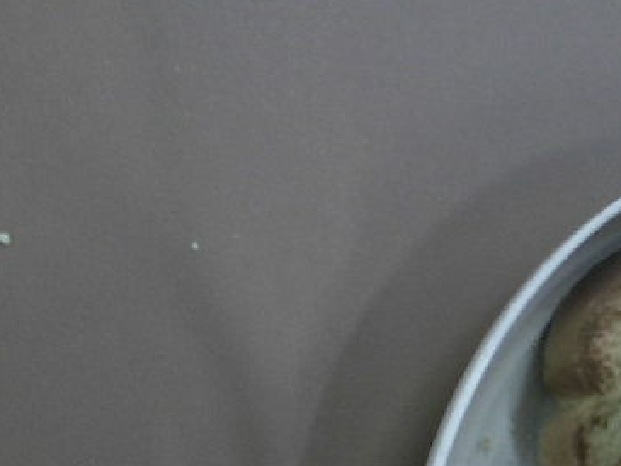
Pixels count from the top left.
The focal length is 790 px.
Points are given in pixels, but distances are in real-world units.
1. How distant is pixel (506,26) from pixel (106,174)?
The distance is about 3.8 inches.
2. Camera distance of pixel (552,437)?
Close to 6.4 inches.
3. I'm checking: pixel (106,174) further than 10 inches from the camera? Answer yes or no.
No
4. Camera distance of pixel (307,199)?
Close to 6.6 inches.
